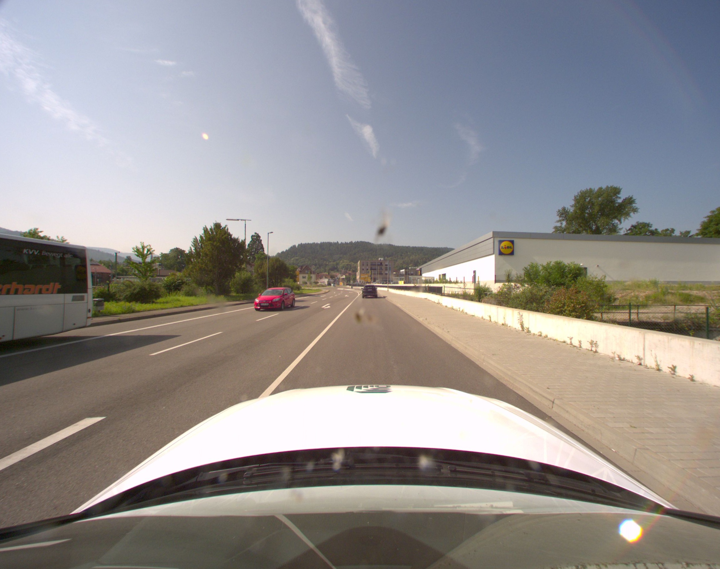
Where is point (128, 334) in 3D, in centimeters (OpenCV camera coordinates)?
(-804, 175, 915)

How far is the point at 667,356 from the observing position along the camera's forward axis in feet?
14.1

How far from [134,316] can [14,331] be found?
24.1 ft

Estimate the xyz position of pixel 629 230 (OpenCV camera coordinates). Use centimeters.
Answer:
(6763, -1317, 6881)

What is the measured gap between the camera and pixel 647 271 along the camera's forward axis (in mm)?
34529

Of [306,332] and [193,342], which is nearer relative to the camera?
[193,342]

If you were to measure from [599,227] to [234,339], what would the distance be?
309 feet

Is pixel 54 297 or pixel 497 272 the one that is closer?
pixel 54 297

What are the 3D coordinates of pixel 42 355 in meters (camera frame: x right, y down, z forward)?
(-7.61, 1.69, 6.36)

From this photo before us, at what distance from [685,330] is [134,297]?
3384cm

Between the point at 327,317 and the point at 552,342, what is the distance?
915 cm

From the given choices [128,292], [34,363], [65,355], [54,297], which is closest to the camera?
[34,363]

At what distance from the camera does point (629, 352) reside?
4923 millimetres

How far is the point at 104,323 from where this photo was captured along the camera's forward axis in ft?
38.7

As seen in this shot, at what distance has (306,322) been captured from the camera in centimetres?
1147

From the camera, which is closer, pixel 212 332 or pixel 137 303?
pixel 212 332

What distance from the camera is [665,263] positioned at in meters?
34.4

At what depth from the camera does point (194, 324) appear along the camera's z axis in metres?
11.4

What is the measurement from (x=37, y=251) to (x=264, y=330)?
642 centimetres

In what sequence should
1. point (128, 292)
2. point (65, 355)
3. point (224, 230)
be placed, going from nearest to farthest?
point (65, 355) < point (128, 292) < point (224, 230)

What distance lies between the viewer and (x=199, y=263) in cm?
2613

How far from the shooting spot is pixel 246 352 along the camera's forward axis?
20.7ft

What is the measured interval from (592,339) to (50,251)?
1408 centimetres
